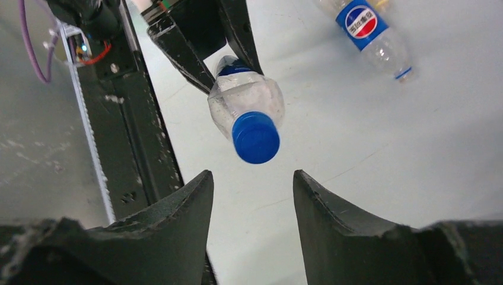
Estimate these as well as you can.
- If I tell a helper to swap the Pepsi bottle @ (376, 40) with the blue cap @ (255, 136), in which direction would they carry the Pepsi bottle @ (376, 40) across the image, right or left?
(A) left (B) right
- (A) left
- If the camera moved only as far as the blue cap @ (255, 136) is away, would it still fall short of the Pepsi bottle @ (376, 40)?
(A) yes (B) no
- (A) yes
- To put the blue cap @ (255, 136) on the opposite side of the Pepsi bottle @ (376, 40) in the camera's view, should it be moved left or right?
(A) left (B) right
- (B) right
